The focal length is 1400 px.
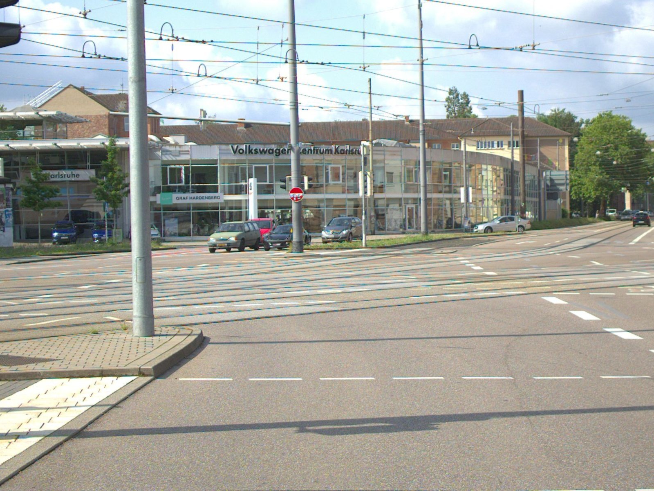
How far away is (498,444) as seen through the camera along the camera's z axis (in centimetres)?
977

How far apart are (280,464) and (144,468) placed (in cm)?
86

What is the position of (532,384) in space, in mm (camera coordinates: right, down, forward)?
(1979, 1329, 13498)

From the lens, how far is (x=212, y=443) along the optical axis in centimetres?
977

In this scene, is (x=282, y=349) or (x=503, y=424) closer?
(x=503, y=424)

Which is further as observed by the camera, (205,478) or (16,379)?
(16,379)

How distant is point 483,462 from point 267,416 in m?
2.63

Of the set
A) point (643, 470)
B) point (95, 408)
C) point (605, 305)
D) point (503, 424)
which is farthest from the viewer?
point (605, 305)

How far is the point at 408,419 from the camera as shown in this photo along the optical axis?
36.0 feet

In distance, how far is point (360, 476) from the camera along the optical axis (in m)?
8.52

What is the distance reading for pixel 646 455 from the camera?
9.31m

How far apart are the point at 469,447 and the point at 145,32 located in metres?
8.68

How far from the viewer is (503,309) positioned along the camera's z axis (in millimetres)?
23074

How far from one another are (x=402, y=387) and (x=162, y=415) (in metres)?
2.98

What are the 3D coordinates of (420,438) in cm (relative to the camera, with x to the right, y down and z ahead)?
(67, 137, 1002)

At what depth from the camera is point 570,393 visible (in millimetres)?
12826

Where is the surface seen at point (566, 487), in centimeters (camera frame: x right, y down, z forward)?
(139, 139, 812)

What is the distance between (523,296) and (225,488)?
60.5 ft

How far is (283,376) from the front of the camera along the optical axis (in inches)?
552

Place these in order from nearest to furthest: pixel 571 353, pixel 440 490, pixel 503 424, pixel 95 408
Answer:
pixel 440 490 < pixel 503 424 < pixel 95 408 < pixel 571 353

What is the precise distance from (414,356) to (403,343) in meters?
1.58

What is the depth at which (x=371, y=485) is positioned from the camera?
8281 mm

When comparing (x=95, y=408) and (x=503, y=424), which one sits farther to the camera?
(x=95, y=408)
